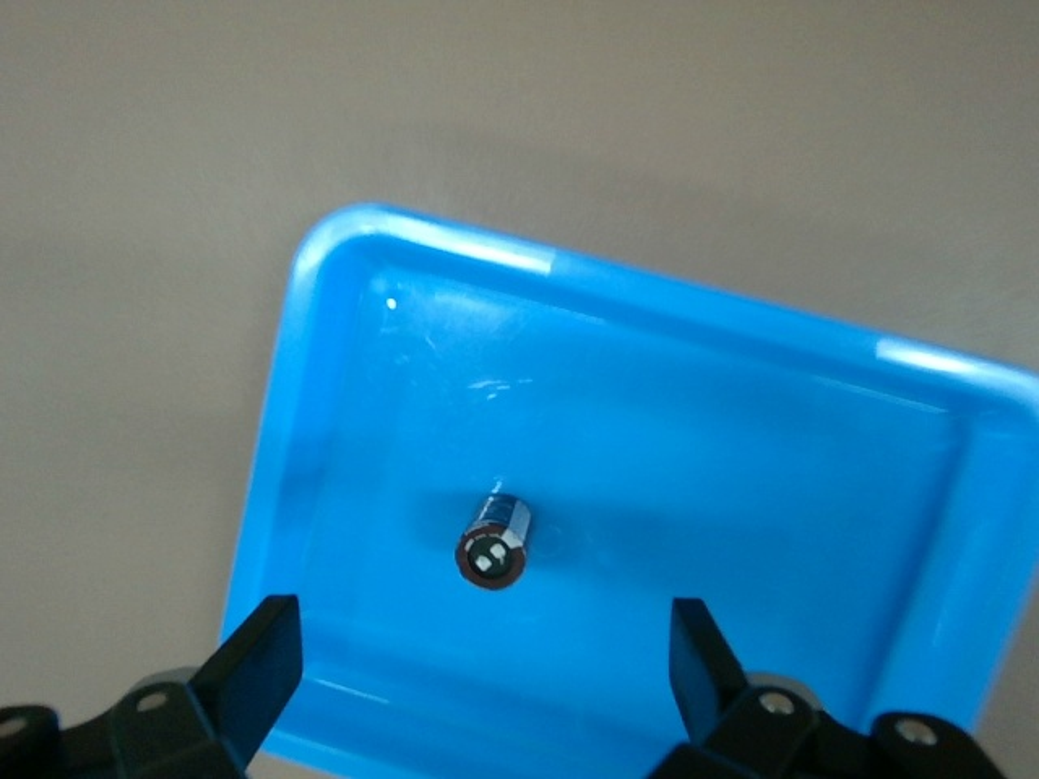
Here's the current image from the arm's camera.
### Give the 3D distance separating the blue tray at x=828, y=479 and the capacitor at x=492, y=544. Report lengths in millimetres. Digits only.
158

### How wide is the capacitor at x=492, y=544, so I know how far to open the claw, in millimetres? Digits only.
27

### Work out how far the capacitor at x=492, y=544 is from the camera's viewpoint. Report lengths in millimetres. Digits only.
264

### Depth to the blue tray at x=828, y=479, please. Report lengths in millimetres. Digits only.
290

